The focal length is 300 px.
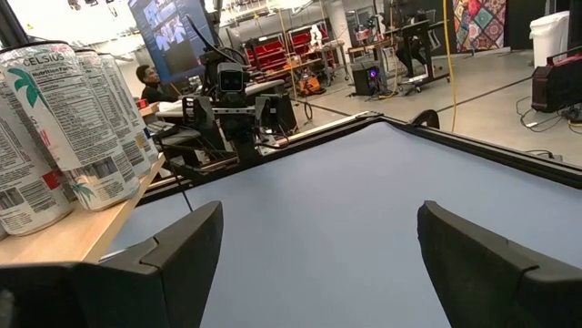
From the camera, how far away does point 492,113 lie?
122.10 inches

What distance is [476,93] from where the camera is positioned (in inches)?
151.45

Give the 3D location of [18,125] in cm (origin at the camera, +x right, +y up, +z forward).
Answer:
(-27.0, 4.0, 28.6)

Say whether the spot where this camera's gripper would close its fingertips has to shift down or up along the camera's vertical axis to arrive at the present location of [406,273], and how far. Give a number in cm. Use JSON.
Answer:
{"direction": "down", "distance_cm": 10.0}

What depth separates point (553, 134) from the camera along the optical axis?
7.741 ft

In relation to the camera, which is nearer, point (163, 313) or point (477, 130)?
point (163, 313)

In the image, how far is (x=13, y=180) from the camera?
10.70 inches

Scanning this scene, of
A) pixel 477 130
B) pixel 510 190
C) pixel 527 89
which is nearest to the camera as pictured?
pixel 510 190

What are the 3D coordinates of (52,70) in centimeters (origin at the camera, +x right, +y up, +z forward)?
(-20.6, 8.1, 24.9)

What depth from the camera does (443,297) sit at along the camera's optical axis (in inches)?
3.45

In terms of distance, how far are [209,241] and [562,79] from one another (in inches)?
138.29

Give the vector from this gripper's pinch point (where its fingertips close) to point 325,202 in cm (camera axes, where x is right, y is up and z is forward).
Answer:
(4.3, -4.5, 40.2)

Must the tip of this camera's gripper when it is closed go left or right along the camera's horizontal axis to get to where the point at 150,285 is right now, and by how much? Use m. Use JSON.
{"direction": "left", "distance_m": 0.040}

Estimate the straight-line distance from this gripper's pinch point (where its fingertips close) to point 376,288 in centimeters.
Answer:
24.9

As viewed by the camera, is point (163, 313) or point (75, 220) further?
point (75, 220)

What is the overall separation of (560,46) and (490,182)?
4680 mm

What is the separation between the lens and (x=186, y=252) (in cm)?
7.5

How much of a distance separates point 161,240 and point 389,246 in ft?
1.128

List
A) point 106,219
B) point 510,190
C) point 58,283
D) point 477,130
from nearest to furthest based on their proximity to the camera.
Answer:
point 58,283 < point 106,219 < point 510,190 < point 477,130

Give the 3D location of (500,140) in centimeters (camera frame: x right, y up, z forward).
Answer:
(177.0, 21.7, 251.0)

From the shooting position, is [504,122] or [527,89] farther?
[527,89]

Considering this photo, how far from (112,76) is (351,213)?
14.66 inches

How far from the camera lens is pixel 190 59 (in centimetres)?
130.3

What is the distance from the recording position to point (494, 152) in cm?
49.3

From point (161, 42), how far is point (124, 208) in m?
1.427

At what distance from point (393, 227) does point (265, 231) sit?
0.644 feet

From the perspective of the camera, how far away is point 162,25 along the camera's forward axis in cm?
137.2
